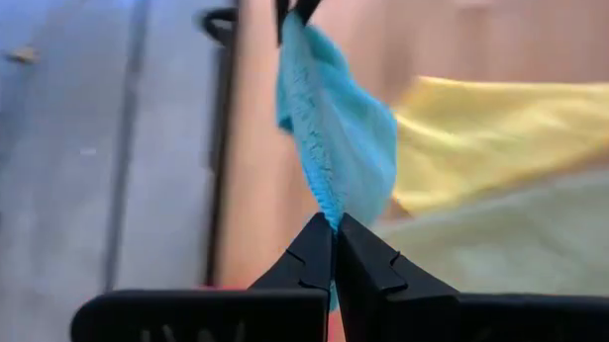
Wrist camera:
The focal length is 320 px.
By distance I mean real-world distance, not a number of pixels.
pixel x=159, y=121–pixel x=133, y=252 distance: 700 millimetres.
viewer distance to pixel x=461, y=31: 432 millimetres.
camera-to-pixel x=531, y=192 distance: 373 millimetres.
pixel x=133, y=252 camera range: 1632 millimetres.
